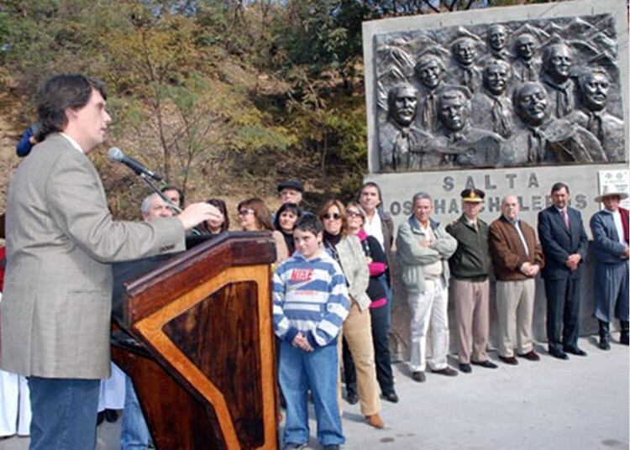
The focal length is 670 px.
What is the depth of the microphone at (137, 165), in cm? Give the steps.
Edge pixels: (108, 150), (161, 180)
Actual span across the line of sight ≈ 21.9 cm
Span in pixels = √((161 - 108)² + (180 - 150)²) = 61 px
Depth = focal length · actual span / span in pixels = 670 · 21.9 / 61 = 240.5 cm
